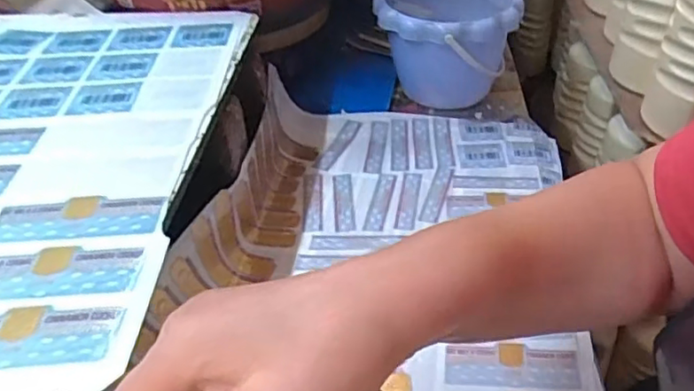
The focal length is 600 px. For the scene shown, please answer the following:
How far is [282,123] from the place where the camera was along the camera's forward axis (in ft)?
2.163

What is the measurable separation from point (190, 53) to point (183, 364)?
1.217 feet

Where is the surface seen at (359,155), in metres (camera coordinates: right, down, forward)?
(0.016, -0.041, 0.638)

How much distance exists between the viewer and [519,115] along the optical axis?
68.8cm

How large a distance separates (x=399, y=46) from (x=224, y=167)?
0.270 m

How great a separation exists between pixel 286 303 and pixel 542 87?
1336 millimetres

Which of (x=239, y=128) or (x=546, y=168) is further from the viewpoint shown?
(x=546, y=168)

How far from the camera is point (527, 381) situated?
0.404 metres

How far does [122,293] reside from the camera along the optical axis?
331 millimetres

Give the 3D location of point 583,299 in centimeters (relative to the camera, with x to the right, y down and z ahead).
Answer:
(12.5, 5.5, 30.3)

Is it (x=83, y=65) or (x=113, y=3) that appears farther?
(x=113, y=3)

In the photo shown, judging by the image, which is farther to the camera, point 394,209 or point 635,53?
point 635,53

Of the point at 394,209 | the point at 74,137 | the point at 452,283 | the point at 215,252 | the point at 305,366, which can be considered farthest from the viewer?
the point at 394,209

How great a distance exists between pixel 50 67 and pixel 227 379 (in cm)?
41.0

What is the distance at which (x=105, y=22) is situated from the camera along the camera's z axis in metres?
0.604

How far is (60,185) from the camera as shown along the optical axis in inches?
15.97

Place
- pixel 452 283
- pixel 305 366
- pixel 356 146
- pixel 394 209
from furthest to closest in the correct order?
pixel 356 146, pixel 394 209, pixel 452 283, pixel 305 366

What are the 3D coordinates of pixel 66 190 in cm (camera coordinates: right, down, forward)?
(-16.8, -0.2, 40.4)

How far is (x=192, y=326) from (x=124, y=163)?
0.745 feet

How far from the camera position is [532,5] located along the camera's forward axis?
126.3cm

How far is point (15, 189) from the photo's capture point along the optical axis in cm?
41.0

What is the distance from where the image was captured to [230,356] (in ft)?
0.701

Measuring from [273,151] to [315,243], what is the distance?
128 millimetres
